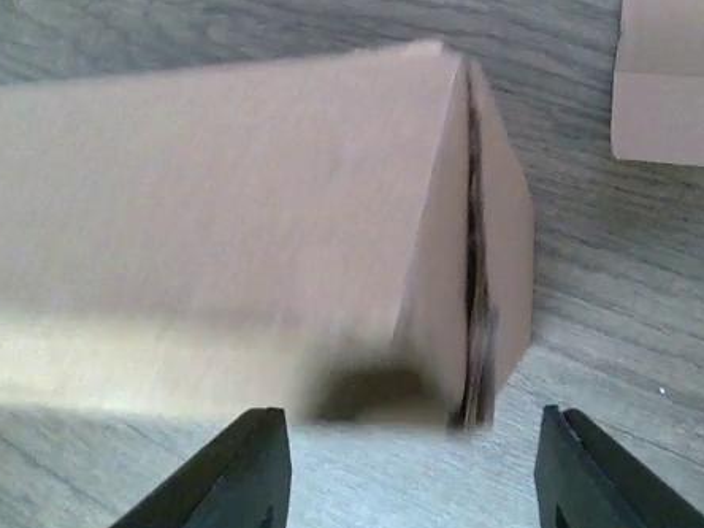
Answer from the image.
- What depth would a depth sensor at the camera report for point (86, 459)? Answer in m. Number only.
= 0.331
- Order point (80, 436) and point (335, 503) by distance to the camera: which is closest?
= point (335, 503)
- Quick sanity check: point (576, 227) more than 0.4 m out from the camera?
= No
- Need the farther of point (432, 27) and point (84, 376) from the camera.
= point (432, 27)
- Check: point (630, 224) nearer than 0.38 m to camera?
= Yes
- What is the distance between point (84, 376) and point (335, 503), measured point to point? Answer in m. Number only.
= 0.191
